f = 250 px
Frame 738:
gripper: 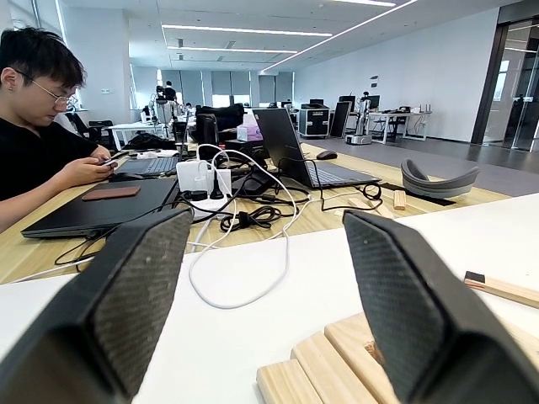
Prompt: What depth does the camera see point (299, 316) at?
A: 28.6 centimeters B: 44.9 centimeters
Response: A: 28.6 centimeters

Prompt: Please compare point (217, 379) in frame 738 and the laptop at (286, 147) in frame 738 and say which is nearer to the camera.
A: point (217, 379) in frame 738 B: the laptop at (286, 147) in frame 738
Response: A: point (217, 379) in frame 738

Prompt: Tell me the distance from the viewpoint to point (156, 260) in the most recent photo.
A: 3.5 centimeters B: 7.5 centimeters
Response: B: 7.5 centimeters

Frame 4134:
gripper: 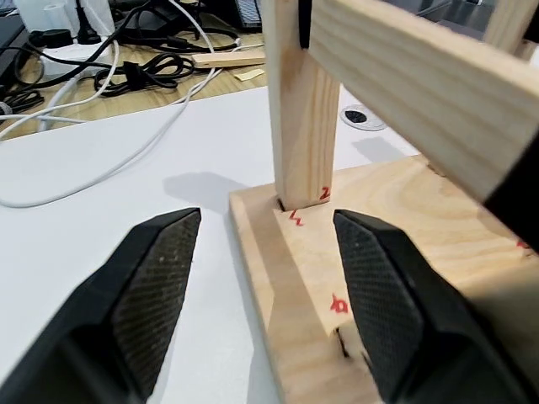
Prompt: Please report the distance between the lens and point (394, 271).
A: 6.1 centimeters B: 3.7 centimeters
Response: A: 6.1 centimeters

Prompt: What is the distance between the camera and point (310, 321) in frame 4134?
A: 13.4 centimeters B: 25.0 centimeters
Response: A: 13.4 centimeters

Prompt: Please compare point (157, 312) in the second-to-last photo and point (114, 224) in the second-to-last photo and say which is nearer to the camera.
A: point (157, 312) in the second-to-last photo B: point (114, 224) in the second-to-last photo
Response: A: point (157, 312) in the second-to-last photo

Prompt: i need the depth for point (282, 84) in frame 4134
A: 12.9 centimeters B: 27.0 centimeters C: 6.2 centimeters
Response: A: 12.9 centimeters

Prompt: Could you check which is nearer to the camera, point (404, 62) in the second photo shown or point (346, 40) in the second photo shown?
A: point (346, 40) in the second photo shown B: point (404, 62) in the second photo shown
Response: B: point (404, 62) in the second photo shown

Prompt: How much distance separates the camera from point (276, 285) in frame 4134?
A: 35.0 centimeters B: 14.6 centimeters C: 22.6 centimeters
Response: B: 14.6 centimeters

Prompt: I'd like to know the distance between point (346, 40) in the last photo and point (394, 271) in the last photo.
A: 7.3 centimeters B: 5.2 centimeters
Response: A: 7.3 centimeters

